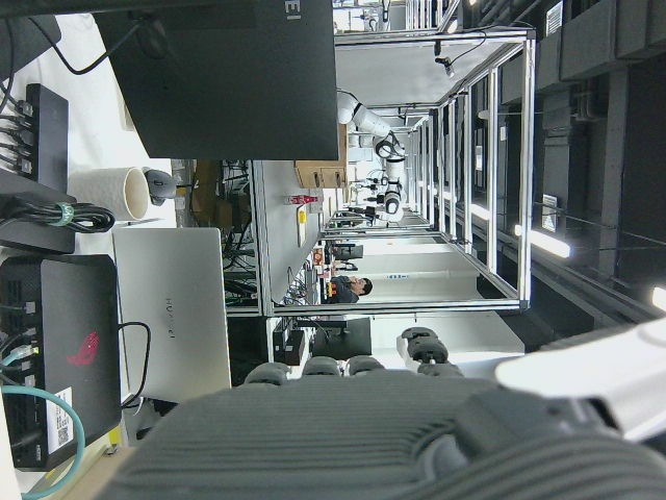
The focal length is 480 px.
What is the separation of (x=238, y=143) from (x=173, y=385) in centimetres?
45.8

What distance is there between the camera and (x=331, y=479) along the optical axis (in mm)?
76

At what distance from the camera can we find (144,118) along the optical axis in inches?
30.67

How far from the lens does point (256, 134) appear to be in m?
0.79

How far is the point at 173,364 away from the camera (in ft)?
2.89

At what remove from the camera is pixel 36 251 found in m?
0.63

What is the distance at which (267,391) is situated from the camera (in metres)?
0.10

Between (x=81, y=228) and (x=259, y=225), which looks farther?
(x=259, y=225)

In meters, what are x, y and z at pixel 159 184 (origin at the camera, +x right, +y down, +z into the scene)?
(-0.304, -0.120, 0.840)

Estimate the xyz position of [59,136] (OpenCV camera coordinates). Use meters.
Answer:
(-0.385, -0.163, 0.675)

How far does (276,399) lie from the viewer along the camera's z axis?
9.7 cm

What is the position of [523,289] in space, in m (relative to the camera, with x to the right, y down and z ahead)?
(0.726, 0.136, 1.848)

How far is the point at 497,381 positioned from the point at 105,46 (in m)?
0.76

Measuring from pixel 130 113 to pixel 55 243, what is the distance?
0.800ft

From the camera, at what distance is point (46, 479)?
24.69 inches

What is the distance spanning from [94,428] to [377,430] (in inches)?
29.48

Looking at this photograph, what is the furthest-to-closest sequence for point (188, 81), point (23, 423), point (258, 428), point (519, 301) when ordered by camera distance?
point (519, 301)
point (188, 81)
point (23, 423)
point (258, 428)

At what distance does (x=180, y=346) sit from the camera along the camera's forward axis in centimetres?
86.9

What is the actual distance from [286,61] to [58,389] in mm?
543

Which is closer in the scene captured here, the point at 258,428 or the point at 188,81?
the point at 258,428

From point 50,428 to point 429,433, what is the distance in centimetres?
65.7

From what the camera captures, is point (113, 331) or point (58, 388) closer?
point (58, 388)

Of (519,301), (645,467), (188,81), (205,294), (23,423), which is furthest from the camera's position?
(519,301)
